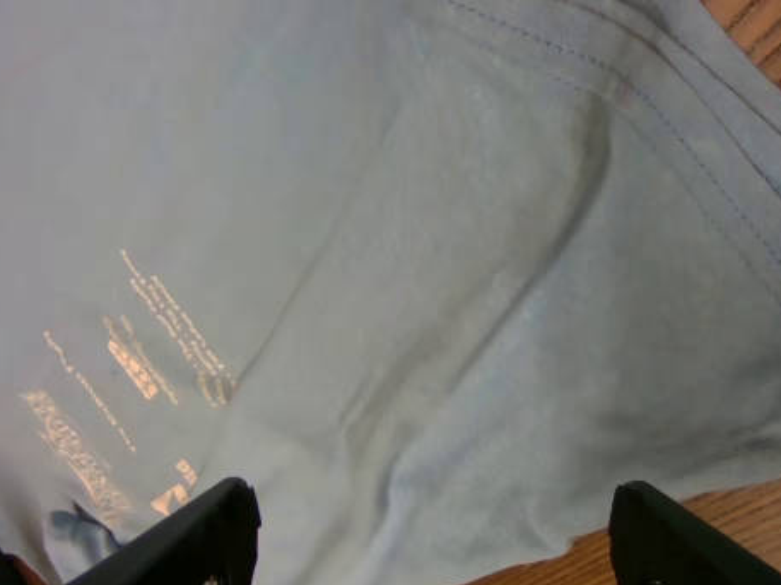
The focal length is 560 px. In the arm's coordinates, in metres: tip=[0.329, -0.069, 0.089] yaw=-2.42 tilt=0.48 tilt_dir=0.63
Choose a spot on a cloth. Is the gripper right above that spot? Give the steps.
Cloth: at (443, 262)
Spot straight below the gripper: (578, 312)
Gap right in the image ~ -0.049 m
Gap up in the image ~ 0.010 m
Image right, in the arm's axes = (cos(yaw), sin(yaw)) = (cos(-2.42), sin(-2.42)) = (-0.751, -0.661)
Image up, in the arm's axes = (-sin(yaw), cos(yaw)) = (0.661, -0.751)
Move = gap right * image right + gap up * image up = -0.049 * (-0.751, -0.661) + 0.010 * (0.661, -0.751) = (0.043, 0.025) m
Target = tip + move = (0.329, -0.069) + (0.043, 0.025) = (0.372, -0.044) m
Length of the move = sqrt(0.043**2 + 0.025**2) = 0.050 m
Lined up (within 0.02 m)? 0.050 >= 0.02, so no
